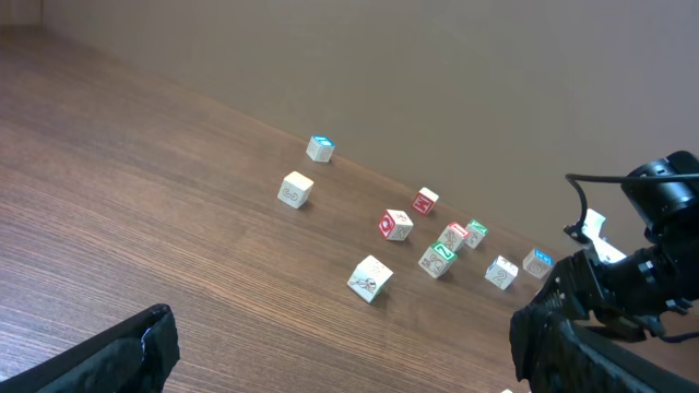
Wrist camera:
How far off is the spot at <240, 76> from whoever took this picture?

22.8 inches.

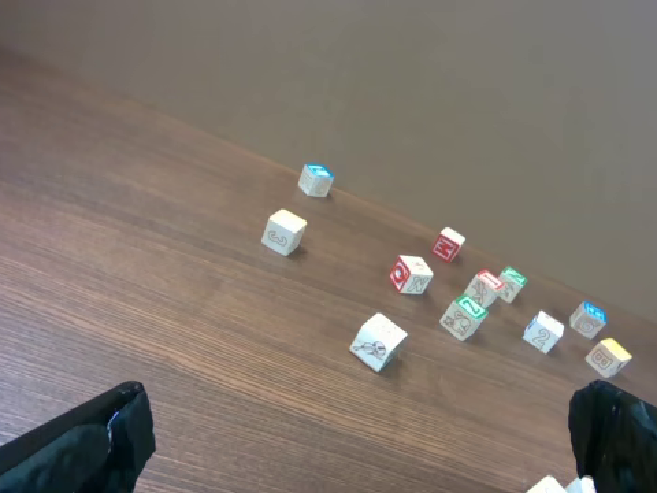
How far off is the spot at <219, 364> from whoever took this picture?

12.0 inches.

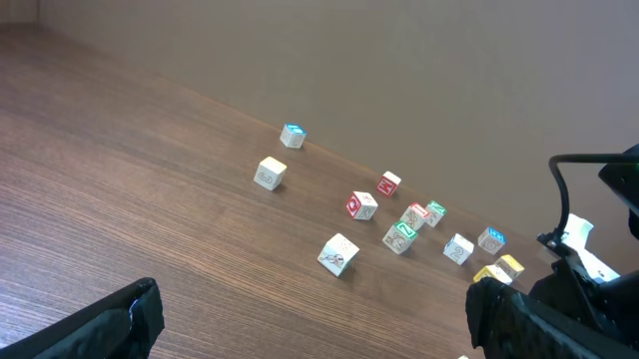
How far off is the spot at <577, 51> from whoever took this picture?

19.9 inches.

